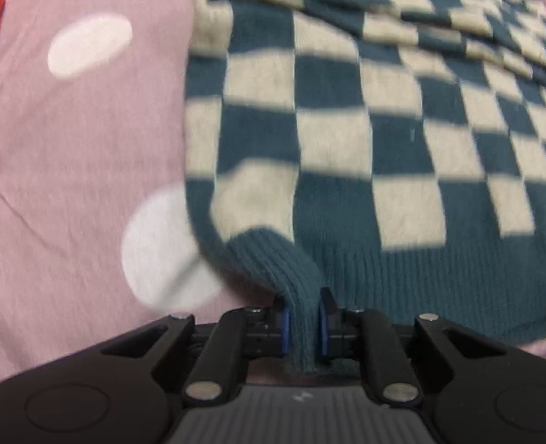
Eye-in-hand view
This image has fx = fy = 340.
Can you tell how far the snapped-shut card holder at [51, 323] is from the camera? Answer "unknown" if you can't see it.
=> unknown
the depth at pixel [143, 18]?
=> About 22.9 centimeters
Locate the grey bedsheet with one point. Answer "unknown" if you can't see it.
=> unknown
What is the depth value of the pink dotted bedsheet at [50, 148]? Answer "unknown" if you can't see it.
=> About 18.4 centimeters
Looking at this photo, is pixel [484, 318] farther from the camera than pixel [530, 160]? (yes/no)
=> No
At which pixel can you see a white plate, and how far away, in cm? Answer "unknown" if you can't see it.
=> unknown
